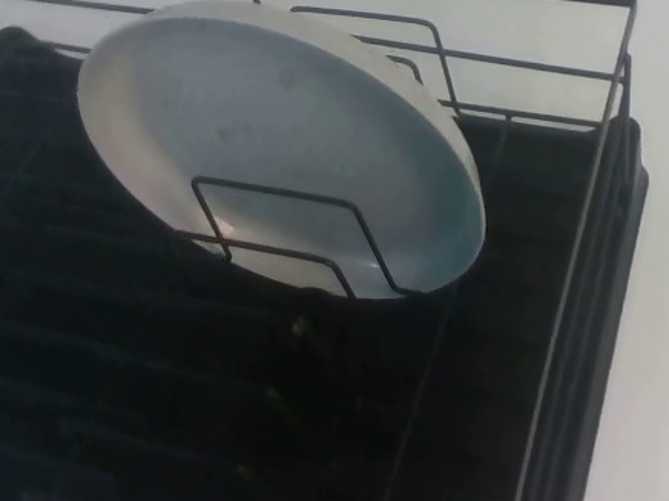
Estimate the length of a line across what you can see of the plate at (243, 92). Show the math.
Physical size ≈ 18.4 cm
Opposite edges: (83, 63), (484, 213)
Size in the image = √((484 − 83)² + (213 − 63)²) = 428 px
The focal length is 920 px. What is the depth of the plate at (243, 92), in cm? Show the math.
Depth = focal length × physical size ÷ size in the image = 920 × 18.4 ÷ 428 = 39.6 cm
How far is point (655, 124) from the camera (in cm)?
55.6
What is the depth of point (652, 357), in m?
0.463
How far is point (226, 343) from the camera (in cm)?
47.4
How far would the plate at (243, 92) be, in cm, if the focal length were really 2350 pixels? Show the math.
Depth = focal length × physical size ÷ size in the image = 2350 × 18.4 ÷ 428 = 101.0 cm
